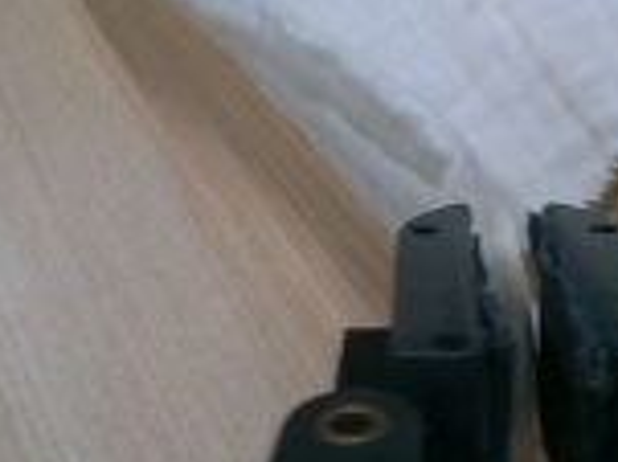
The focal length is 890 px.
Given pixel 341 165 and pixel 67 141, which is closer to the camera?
pixel 341 165

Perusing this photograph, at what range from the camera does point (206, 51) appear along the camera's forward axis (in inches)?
6.71

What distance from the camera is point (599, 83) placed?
14.2cm

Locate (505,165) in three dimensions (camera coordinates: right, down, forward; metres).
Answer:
(0.031, -0.010, 0.137)

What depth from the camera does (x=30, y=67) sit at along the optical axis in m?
0.178

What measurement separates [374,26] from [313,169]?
0.030m

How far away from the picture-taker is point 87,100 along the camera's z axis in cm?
17.1

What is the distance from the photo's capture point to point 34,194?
16.5cm

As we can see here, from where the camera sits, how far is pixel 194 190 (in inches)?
6.22

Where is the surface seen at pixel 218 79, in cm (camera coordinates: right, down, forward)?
(-1.6, -2.8, 16.7)

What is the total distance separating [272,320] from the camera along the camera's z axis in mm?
145

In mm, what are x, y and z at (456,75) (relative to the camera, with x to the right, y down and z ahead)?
(26, -27, 152)

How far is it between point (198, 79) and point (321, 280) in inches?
1.88

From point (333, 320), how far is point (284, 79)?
42 millimetres

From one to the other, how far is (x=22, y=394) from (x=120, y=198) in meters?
0.036

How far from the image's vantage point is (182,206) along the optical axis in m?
0.157

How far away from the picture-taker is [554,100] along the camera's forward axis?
143 millimetres

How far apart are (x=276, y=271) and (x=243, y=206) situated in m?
0.014
